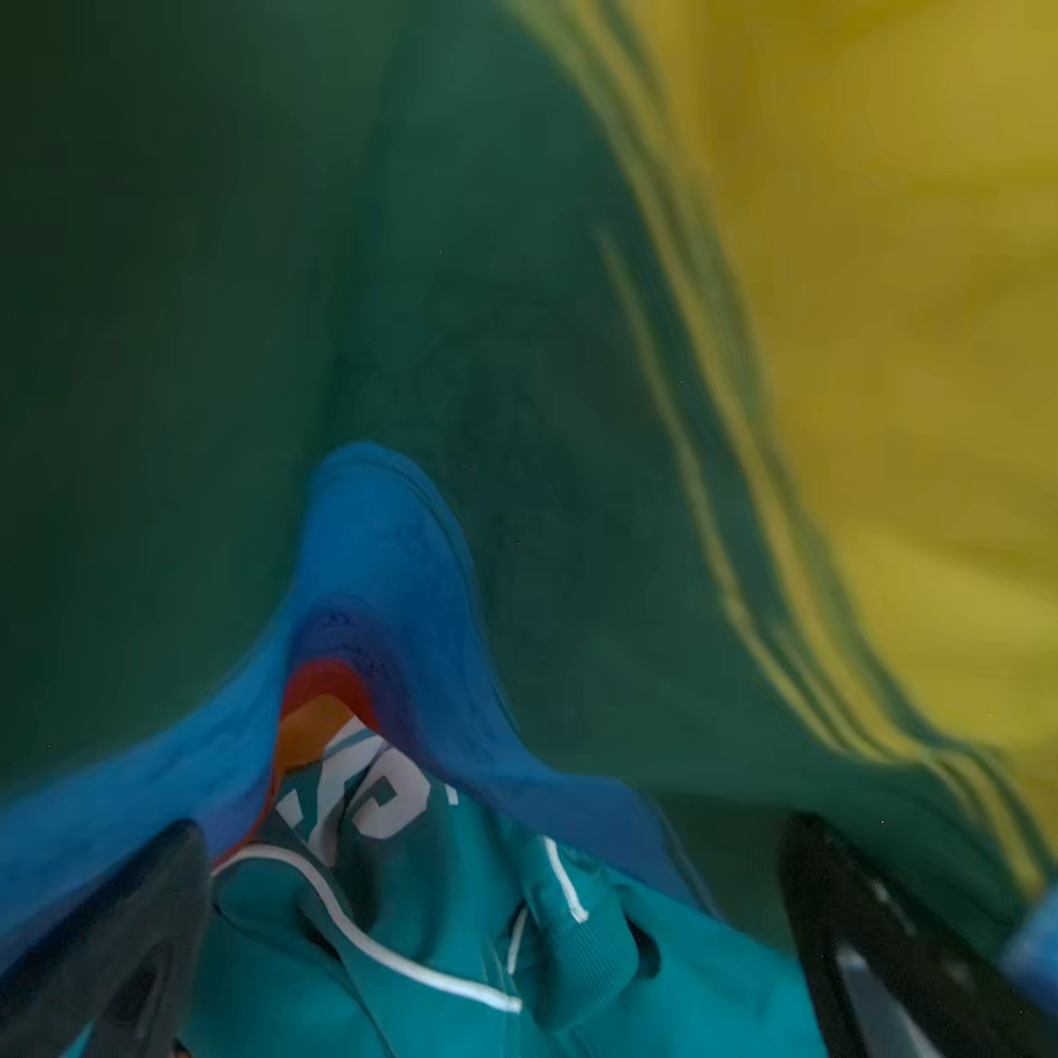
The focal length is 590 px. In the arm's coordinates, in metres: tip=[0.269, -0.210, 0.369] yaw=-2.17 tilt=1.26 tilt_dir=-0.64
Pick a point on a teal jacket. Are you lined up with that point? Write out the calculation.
Teal jacket: at (412, 927)
Going straight down, the gripper lands at: (430, 1012)
Gap right in the image ≈ -0.009 m
Gap up in the image ≈ 0.023 m
Image right, in the arm's axes = (cos(yaw), sin(yaw)) = (cos(-2.17), sin(-2.17)) = (-0.564, -0.826)
Image up, in the arm's axes = (-sin(yaw), cos(yaw)) = (0.826, -0.564)
Move = gap right × image right + gap up × image up = -0.009 × (-0.564, -0.826) + 0.023 × (0.826, -0.564) = (0.024, -0.006) m
New position = tip + move = (0.269, -0.210) + (0.024, -0.006) = (0.293, -0.216) m
Length of the move = √(0.024² + (-0.006)²) = 0.025 m
Lined up (within 0.02 m)? 0.025 ≥ 0.02, so no
